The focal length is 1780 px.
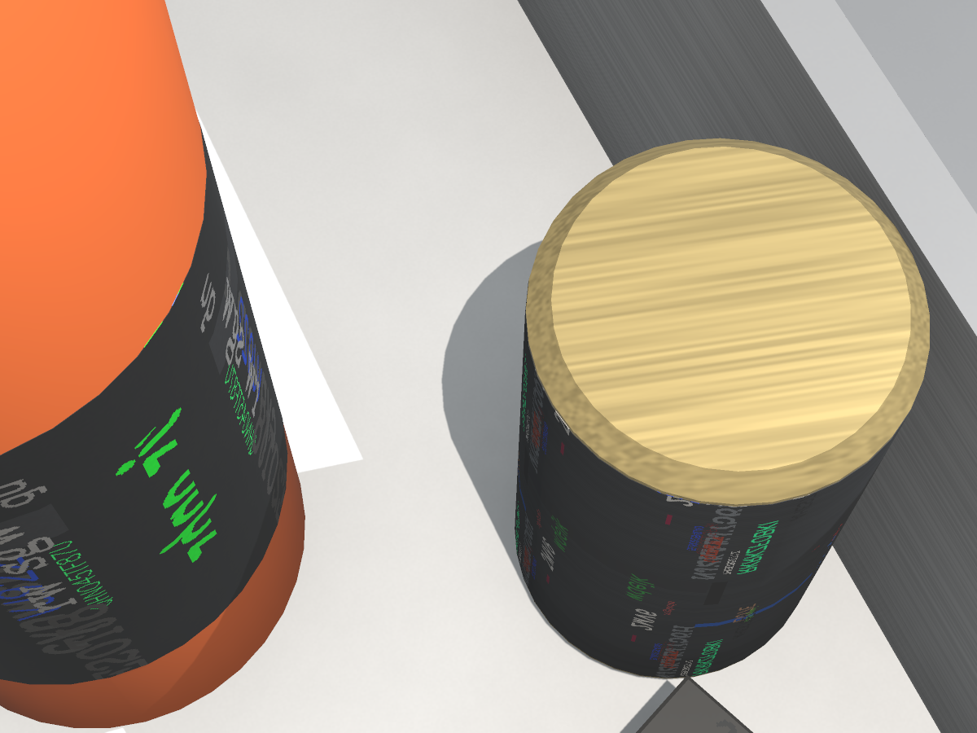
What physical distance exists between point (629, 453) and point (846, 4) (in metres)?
0.215

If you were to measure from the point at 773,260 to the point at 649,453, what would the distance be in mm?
40

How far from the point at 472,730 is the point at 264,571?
2.34 inches

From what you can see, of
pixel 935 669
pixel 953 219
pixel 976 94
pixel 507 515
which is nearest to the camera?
pixel 953 219

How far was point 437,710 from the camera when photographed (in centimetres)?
38.4

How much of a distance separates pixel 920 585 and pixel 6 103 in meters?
0.231

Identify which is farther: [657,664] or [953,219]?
[657,664]

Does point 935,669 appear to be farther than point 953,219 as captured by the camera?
Yes

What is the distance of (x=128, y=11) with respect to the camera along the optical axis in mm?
204

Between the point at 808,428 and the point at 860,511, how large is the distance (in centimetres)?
10.0

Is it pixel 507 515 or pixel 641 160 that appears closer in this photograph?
pixel 641 160

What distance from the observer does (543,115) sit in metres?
0.443

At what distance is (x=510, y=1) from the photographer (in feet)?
1.498

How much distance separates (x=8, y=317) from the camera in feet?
0.701

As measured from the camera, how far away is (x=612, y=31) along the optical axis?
15.58 inches

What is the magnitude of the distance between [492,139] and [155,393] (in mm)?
196

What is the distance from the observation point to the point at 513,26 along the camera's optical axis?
45.4 centimetres

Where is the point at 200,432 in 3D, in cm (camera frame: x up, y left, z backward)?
(-1.1, 4.6, -28.6)

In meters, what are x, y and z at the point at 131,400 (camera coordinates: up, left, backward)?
(-0.005, 0.051, -0.254)

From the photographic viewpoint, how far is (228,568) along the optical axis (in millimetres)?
337

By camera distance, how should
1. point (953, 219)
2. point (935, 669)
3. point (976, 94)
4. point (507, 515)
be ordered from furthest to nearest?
point (976, 94)
point (507, 515)
point (935, 669)
point (953, 219)

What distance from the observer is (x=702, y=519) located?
0.936 ft

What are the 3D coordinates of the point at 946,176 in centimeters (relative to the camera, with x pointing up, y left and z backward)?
(3.2, -7.7, -29.9)
